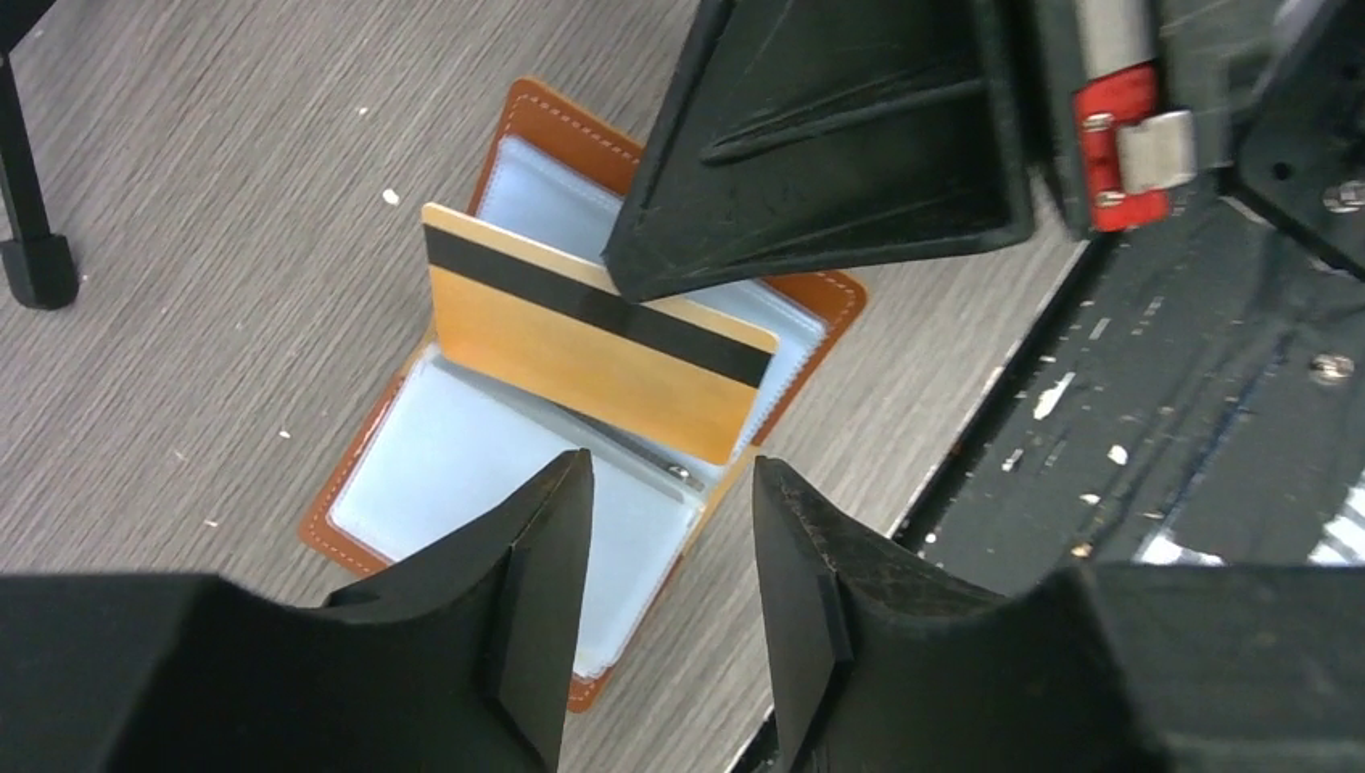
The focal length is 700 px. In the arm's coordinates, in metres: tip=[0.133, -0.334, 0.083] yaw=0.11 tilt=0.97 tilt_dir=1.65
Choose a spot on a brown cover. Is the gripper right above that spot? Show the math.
Brown cover: at (543, 119)
Going straight down, the gripper lands at: (663, 470)
Offset right in the picture ≈ -0.030 m
Offset up in the picture ≈ 0.086 m
Picture right, in the arm's axes = (cos(yaw), sin(yaw)) = (cos(0.11), sin(0.11)) = (0.994, 0.110)
Picture up, in the arm's axes = (-sin(yaw), cos(yaw)) = (-0.110, 0.994)
Move = offset right * picture right + offset up * picture up = -0.030 * (0.994, 0.110) + 0.086 * (-0.110, 0.994) = (-0.039, 0.082) m
Target = tip + move = (0.133, -0.334) + (-0.039, 0.082) = (0.094, -0.252) m
Distance to move = sqrt((-0.039)^2 + 0.082^2) = 0.091 m
Lined up (within 0.02 m)? 0.091 >= 0.02, so no
